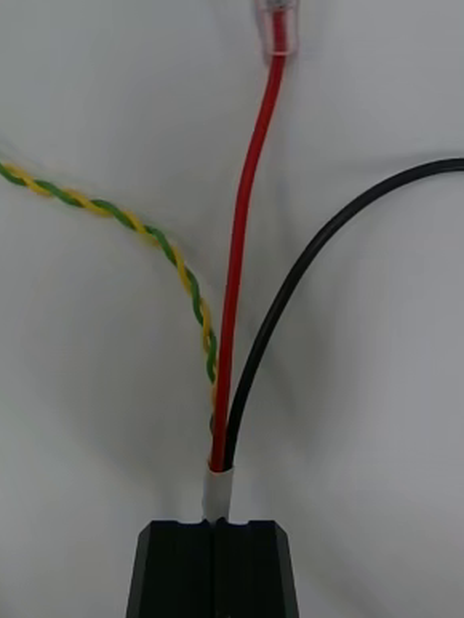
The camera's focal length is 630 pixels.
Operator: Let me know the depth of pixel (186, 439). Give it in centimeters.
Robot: It's 11.8 cm away.
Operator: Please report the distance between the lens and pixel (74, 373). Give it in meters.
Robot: It's about 0.114 m away.
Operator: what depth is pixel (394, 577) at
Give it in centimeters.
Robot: It's roughly 12.8 cm from the lens.
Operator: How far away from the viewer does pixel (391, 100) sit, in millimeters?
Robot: 92 mm or so.
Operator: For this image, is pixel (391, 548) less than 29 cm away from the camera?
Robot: Yes.
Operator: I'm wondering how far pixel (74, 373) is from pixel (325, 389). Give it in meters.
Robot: 0.044 m or so.
